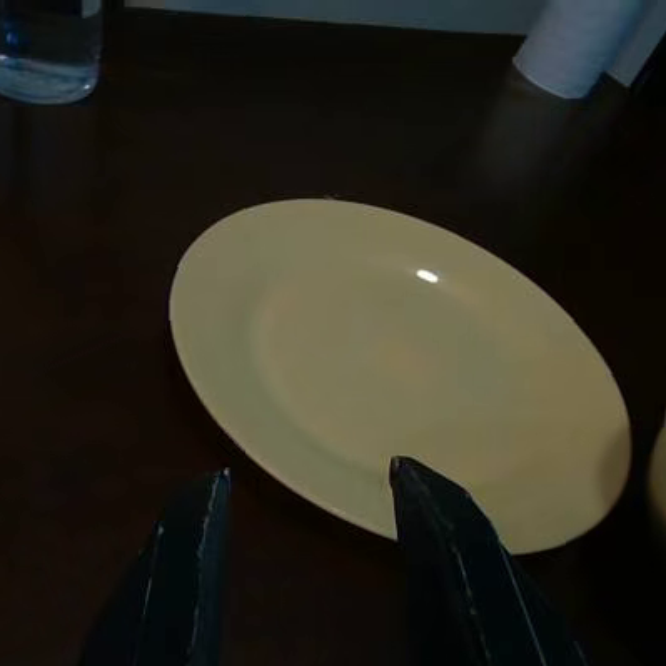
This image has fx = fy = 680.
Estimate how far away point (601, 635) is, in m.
0.223
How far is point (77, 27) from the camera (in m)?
0.345
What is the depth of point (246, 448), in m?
0.221
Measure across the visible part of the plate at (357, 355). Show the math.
Actual span: about 19.1 cm
Edges: (179, 266), (622, 488)
Apparent span = sqrt((622 - 179)^2 + (488 - 266)^2) = 496 px
